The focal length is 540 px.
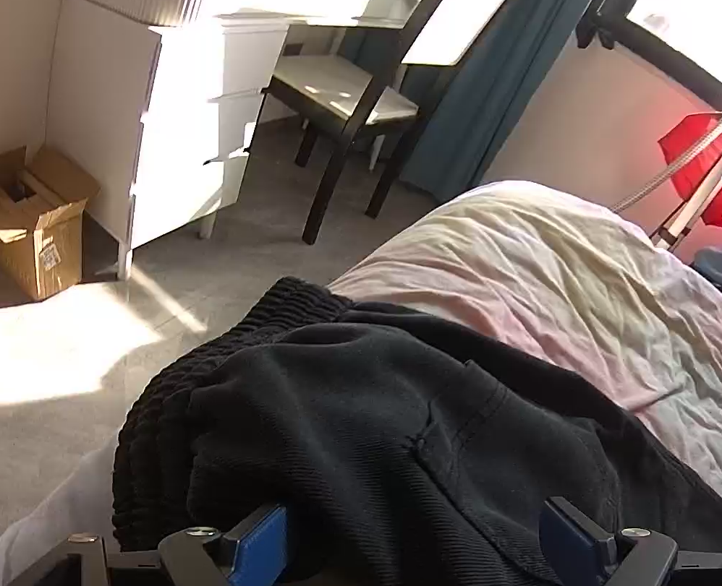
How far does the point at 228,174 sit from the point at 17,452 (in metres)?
0.810

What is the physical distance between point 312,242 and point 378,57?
0.784 m

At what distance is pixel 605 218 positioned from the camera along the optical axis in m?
0.657

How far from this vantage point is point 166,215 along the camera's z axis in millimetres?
1212

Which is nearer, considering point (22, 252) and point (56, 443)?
point (56, 443)

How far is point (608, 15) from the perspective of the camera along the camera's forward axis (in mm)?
1593

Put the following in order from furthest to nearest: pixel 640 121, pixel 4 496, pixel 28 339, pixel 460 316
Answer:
pixel 640 121
pixel 28 339
pixel 4 496
pixel 460 316

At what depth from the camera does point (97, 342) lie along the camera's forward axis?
1082mm

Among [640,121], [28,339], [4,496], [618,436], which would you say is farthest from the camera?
[640,121]

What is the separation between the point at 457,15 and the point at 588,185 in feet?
2.796

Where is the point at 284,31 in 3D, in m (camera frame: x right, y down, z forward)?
(-0.182, -0.595, 1.111)

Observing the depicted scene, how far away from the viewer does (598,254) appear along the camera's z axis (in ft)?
1.927

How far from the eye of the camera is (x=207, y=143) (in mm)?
1165

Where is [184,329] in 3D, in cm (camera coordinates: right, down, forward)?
(-40.6, 7.5, 119.6)

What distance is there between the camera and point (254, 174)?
1.797 metres

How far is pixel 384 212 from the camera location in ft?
6.062

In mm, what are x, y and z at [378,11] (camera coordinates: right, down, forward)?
(29, -796, 1367)

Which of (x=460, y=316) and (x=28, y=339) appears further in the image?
(x=28, y=339)

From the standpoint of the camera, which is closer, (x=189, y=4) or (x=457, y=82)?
(x=189, y=4)

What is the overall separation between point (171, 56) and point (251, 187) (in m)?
0.831

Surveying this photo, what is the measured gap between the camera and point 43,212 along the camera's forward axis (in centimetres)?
100.8

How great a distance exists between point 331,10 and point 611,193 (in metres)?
1.141

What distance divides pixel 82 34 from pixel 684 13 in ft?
6.041
